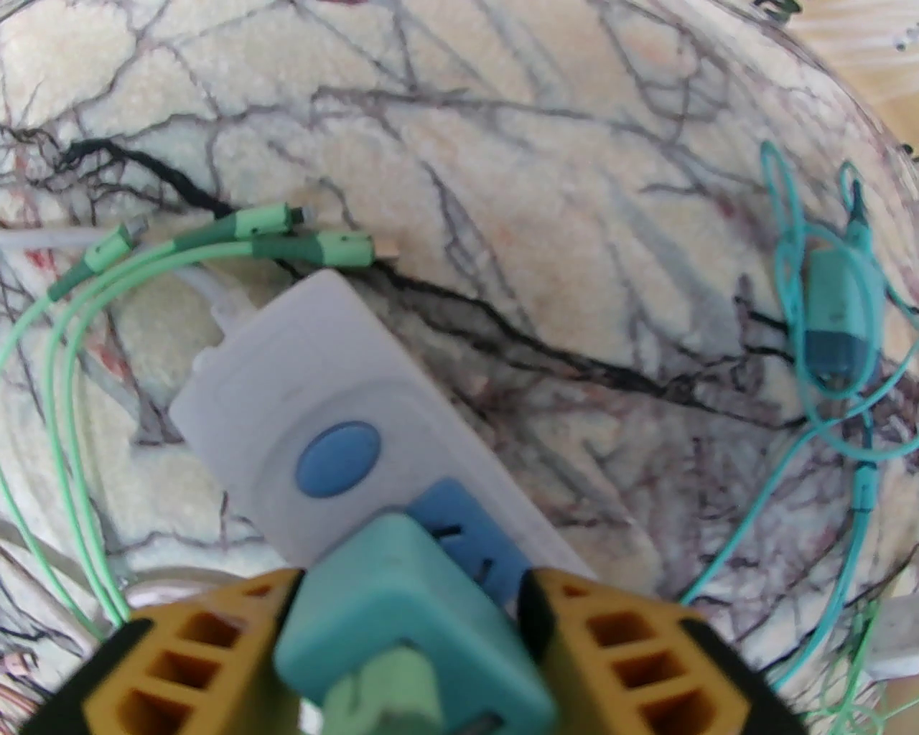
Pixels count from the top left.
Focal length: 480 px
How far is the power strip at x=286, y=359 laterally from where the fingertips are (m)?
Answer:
left: 0.02 m
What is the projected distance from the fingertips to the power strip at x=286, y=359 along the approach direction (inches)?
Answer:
1 in
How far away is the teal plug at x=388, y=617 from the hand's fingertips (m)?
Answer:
0.04 m
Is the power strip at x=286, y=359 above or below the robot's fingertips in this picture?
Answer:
above
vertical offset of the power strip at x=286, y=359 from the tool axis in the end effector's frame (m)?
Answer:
up: 0.04 m
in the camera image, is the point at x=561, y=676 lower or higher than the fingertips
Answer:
lower
